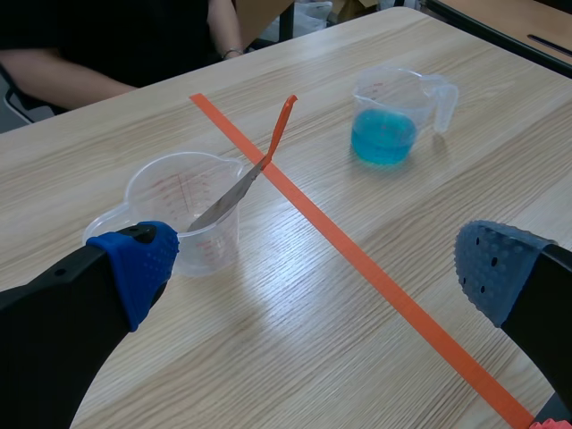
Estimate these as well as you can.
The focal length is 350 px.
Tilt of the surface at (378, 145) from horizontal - 86 degrees
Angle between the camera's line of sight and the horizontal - 51 degrees
